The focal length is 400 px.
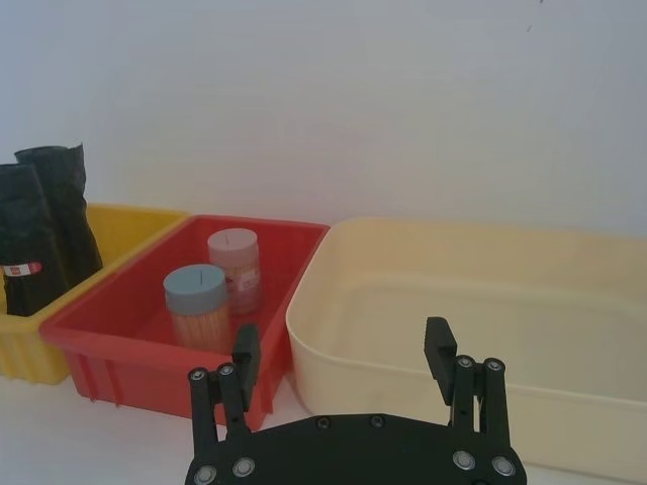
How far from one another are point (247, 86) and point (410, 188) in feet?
0.78

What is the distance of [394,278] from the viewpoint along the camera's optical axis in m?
0.46

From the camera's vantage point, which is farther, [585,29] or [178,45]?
[178,45]

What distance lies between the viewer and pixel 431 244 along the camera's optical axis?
457 millimetres

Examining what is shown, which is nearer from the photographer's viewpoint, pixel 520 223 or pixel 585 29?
pixel 585 29

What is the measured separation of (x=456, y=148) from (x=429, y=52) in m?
0.11

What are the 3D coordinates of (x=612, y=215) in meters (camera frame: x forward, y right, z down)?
(0.444, 0.324, -0.030)

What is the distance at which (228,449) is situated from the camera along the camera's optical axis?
106 mm

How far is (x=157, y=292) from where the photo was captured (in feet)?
1.40

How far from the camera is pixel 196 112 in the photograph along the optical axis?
0.51 metres

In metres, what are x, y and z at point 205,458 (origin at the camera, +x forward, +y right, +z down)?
(0.103, -0.031, 0.057)

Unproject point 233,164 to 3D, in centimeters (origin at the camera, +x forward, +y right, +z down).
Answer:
(53.2, -12.4, -10.5)

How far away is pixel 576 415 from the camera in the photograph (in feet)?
0.76

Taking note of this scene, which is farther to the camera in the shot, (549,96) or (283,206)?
(283,206)

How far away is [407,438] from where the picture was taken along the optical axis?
108 mm

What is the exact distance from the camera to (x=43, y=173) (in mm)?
358

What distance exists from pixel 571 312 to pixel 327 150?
1.076 feet

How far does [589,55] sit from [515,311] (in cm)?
26.4

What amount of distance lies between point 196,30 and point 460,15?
0.29 metres

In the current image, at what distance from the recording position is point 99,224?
522mm

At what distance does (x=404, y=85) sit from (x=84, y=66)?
0.41 metres
